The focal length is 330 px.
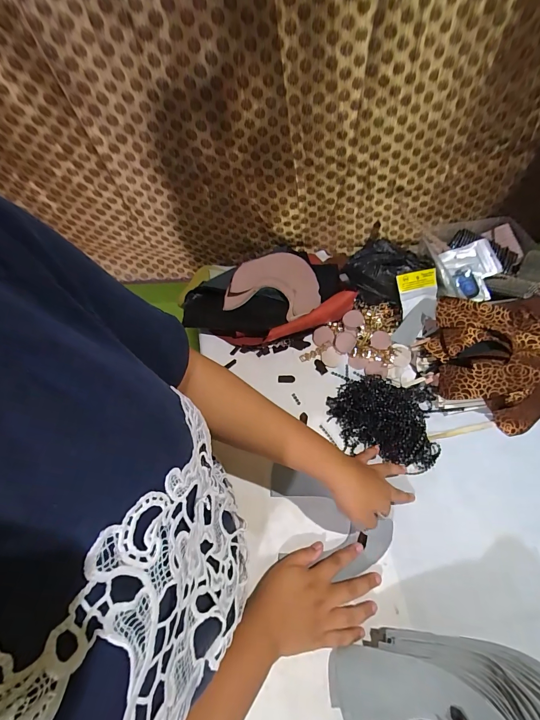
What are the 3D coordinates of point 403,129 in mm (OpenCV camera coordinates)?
(209, -361, 509)

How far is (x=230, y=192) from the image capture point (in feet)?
1.91

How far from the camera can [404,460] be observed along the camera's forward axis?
0.47m

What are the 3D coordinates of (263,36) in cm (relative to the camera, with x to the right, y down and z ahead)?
(-0.8, -40.8, 41.0)

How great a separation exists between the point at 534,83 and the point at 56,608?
0.77m

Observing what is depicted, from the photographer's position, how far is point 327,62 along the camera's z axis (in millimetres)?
439

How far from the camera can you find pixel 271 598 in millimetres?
359

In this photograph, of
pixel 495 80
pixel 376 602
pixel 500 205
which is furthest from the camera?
pixel 500 205

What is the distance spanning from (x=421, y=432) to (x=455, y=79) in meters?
0.50

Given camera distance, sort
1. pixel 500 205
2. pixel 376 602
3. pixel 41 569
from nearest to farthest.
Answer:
pixel 41 569 < pixel 376 602 < pixel 500 205

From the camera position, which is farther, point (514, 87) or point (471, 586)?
point (514, 87)

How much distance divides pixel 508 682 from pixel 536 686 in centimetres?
2.1

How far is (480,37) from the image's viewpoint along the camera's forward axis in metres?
0.42

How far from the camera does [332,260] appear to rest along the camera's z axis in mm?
670

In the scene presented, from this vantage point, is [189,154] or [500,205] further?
[500,205]

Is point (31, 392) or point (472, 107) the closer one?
point (31, 392)

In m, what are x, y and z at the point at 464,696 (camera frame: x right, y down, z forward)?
(0.175, 0.303, 0.293)

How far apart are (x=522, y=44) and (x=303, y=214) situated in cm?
36.3

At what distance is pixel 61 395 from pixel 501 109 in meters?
0.69

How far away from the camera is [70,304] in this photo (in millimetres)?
180

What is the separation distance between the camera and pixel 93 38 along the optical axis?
0.40 meters

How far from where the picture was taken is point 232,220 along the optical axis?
0.63m

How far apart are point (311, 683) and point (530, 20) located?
0.83 m
